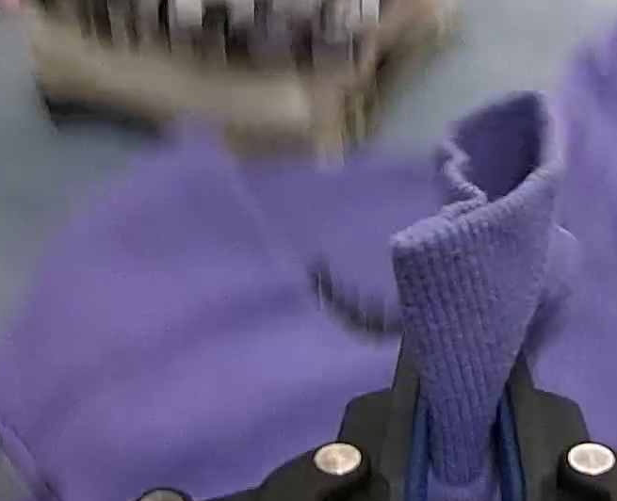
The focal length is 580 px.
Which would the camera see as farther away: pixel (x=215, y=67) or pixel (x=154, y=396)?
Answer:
pixel (x=215, y=67)
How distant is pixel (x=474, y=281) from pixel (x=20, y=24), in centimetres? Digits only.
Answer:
66.1
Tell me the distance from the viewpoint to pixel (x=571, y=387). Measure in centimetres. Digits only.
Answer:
23.1
